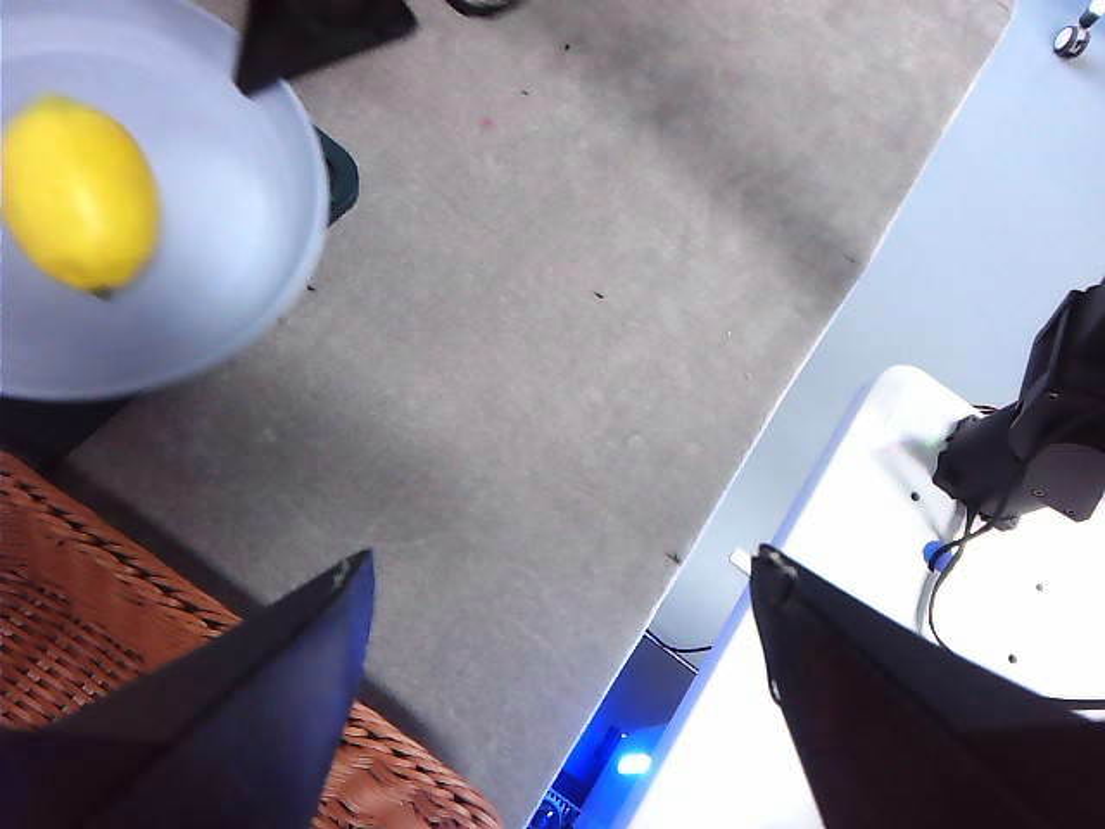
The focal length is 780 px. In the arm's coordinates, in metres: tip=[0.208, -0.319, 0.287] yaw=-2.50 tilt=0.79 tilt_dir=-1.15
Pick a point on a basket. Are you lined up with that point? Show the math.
Basket: pixel (104, 589)
Where the gripper would land, going straight down: (447, 690)
Error right in the picture ~ -0.145 m
Error up in the picture ~ 0.035 m
Picture right, in the arm's axes = (cos(yaw), sin(yaw)) = (cos(-2.50), sin(-2.50)) = (-0.801, -0.598)
Picture up, in the arm's axes = (-sin(yaw), cos(yaw)) = (0.598, -0.801)
Move = error right * picture right + error up * picture up = -0.145 * (-0.801, -0.598) + 0.035 * (0.598, -0.801) = (0.137, 0.059) m
Goal = tip + move = (0.208, -0.319) + (0.137, 0.059) = (0.345, -0.260) m
Length of the move = sqrt(0.137**2 + 0.059**2) = 0.149 m
Lined up (within 0.02 m)? 0.149 >= 0.02, so no
